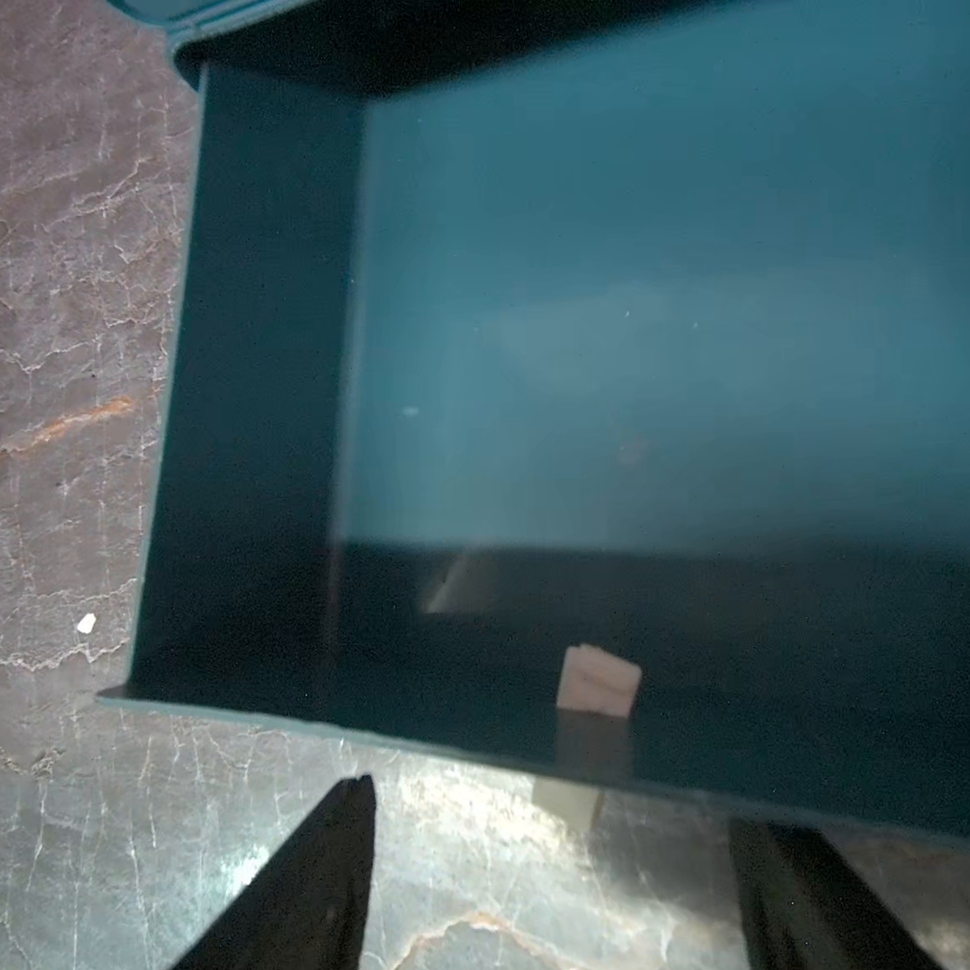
how far is the drawer at [663, 348] in front of gripper along the direction its pointing
A rough figure will do. Answer: about 89mm
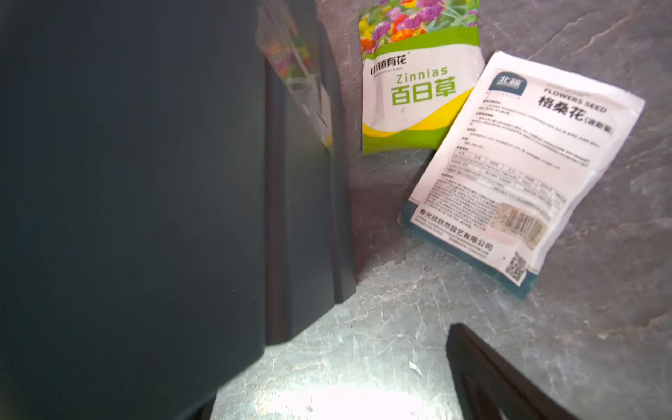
how far is the white bag at [527, 163] in front of gripper along the direction its pointing
A rough figure will do. Answer: about 116mm
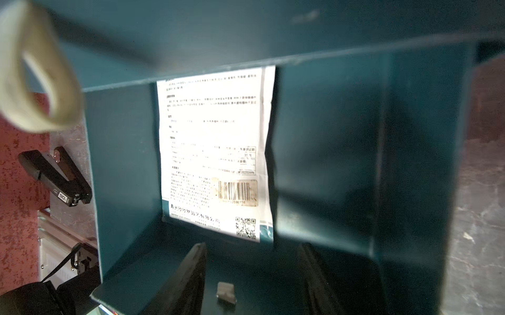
how far is the white packet at [216, 153] in front of gripper along the direction its pointing
A rough figure will do. Answer: about 62mm
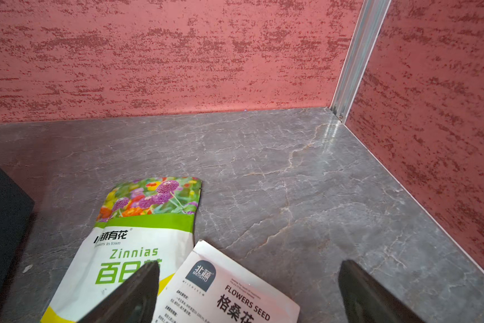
how far is the white packet at [228, 300] in front of gripper along the direction its pointing
A rough figure will do. Answer: about 35mm
